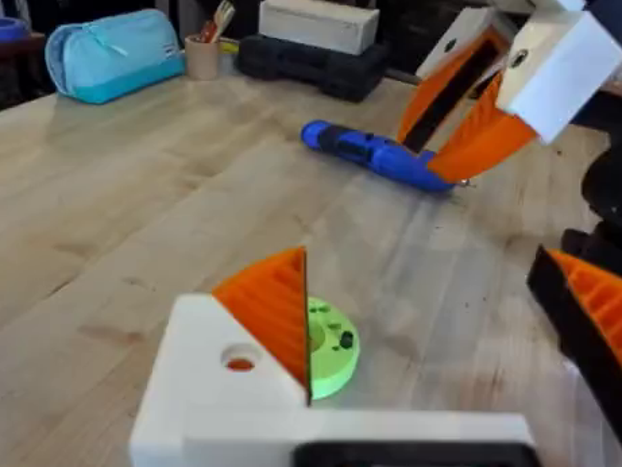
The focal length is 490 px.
The blue screwdriver near 375,154 to pixel 455,278, how far? 206 millimeters
Of pixel 584,362 and the blue screwdriver near 375,154, which lies nearer to the camera? pixel 584,362
i need the depth for pixel 92,377 338 millimeters
How far off is pixel 104,366 from pixel 174,95? 546 millimeters
how far away is pixel 413,151 from the camera in this shot 335 millimeters
Estimate depth: pixel 455,278. 476 millimeters
Now determine: pixel 38,157 or pixel 104,366, which is farther from the camera? pixel 38,157
